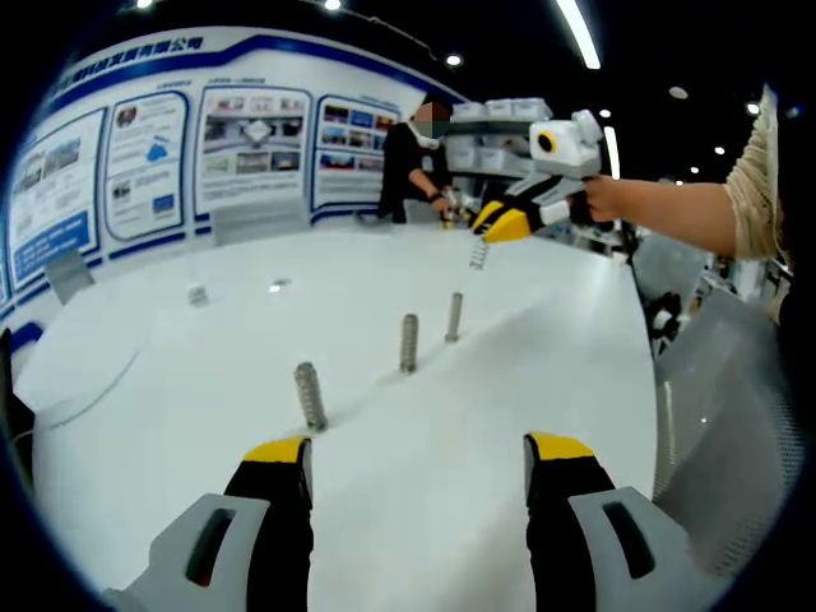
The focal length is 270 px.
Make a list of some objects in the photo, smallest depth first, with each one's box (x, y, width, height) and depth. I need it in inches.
1. small clear plastic object: [571, 110, 32, 35]; 7.5 in
2. small white object: [187, 283, 22, 24]; 12.8 in
3. grey mesh chair: [212, 198, 98, 48]; 33.6 in
4. white storage bin: [513, 98, 39, 23]; 69.3 in
5. white storage bin: [486, 99, 27, 20]; 79.0 in
6. white storage bin: [451, 102, 35, 18]; 82.8 in
7. white storage bin: [479, 148, 39, 24]; 89.2 in
8. white storage bin: [446, 147, 35, 23]; 95.5 in

